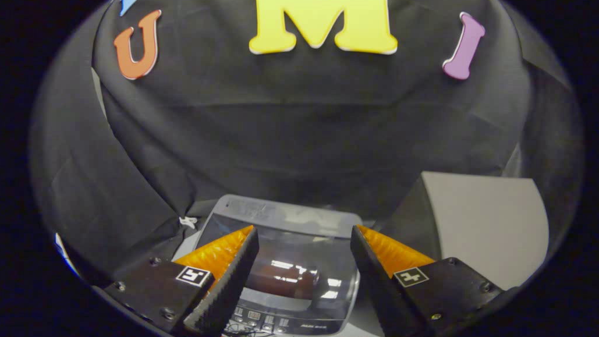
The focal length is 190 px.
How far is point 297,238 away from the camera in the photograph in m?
0.39

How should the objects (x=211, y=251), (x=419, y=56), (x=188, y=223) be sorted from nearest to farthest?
1. (x=211, y=251)
2. (x=419, y=56)
3. (x=188, y=223)

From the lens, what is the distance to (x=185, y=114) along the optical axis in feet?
1.88

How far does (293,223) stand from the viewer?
0.42m

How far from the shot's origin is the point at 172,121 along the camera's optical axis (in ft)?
1.98

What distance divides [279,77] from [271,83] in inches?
1.27

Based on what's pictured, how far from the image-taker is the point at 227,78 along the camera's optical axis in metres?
0.45

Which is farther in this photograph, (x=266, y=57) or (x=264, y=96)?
(x=264, y=96)

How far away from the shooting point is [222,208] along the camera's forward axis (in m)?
0.45

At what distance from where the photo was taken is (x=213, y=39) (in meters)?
0.35

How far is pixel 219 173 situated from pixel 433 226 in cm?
85.3

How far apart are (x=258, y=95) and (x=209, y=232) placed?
17.42 inches

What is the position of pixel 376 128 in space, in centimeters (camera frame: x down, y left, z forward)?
(-14.3, -24.7, 55.1)

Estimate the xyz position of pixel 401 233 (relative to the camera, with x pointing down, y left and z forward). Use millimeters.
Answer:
(127, -168, 261)

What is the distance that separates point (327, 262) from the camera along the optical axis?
341 mm

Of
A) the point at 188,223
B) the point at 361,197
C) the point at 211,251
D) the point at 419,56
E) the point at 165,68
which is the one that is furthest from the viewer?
the point at 188,223

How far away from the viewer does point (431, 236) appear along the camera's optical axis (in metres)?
0.17

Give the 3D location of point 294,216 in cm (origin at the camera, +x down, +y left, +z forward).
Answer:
(13.0, 1.2, 43.2)

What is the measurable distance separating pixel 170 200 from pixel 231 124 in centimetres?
78.9

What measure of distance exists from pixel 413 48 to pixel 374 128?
0.32m

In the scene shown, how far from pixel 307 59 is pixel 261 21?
0.17 meters

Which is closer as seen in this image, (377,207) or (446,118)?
(446,118)

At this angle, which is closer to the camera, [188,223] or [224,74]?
[224,74]
